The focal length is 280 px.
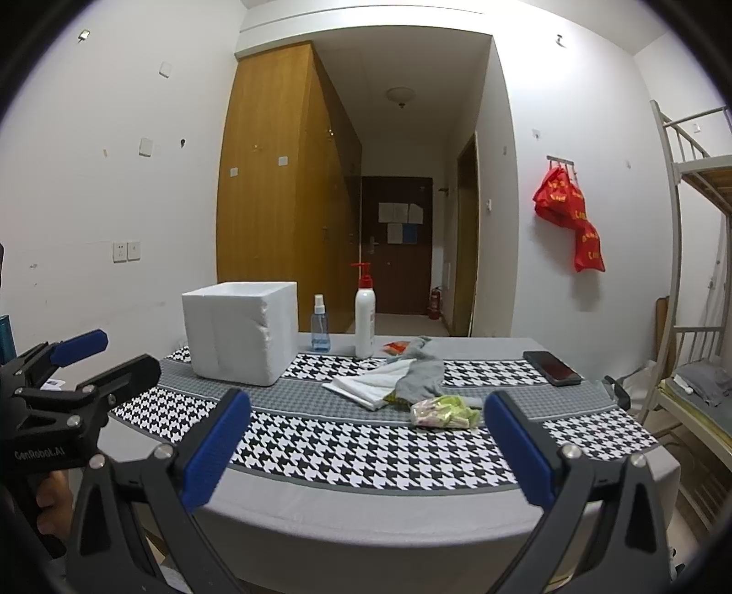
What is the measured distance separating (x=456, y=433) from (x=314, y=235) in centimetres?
184.1

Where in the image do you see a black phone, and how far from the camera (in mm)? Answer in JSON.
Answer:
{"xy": [551, 368], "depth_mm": 476}

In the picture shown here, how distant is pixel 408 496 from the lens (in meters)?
0.231

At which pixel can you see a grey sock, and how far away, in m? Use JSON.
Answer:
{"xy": [421, 370], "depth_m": 0.442}

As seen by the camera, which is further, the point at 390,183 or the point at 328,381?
the point at 390,183

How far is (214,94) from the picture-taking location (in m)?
1.238

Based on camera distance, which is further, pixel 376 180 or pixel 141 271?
pixel 376 180

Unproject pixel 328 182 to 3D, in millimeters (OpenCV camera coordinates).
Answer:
(-324, -1086, 2169)

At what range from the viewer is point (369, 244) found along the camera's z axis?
13.264 ft

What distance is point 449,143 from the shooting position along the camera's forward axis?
3016 millimetres

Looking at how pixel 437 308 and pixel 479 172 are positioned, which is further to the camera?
pixel 437 308

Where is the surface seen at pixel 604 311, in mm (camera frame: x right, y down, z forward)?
(1529, 2, 1319)

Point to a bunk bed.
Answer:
(675, 251)

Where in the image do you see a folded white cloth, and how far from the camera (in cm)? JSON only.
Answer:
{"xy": [366, 382], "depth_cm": 45.2}

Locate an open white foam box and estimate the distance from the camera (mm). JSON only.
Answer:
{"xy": [240, 334], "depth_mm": 432}

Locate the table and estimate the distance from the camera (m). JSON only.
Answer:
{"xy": [366, 503], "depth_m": 0.223}

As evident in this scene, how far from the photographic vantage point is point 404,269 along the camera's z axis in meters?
4.057

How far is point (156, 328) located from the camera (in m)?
1.154

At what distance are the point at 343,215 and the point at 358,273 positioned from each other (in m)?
1.370

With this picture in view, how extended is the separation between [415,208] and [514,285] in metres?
2.800

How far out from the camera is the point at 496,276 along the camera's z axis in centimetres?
172.2

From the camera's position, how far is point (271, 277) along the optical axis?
165.7cm

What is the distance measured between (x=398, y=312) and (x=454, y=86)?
315.5cm
